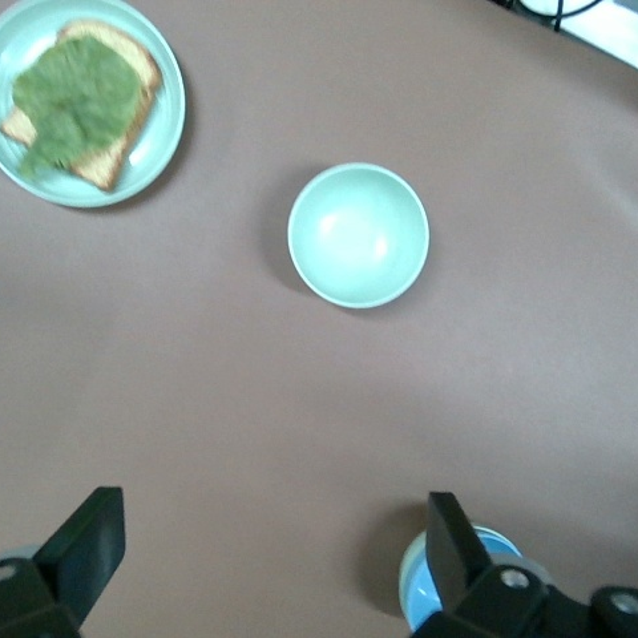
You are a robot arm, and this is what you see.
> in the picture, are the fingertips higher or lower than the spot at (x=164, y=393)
Lower.
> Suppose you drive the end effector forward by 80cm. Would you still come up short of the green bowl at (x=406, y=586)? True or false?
False.
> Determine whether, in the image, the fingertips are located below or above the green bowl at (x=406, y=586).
Above.
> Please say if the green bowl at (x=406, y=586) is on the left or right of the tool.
right
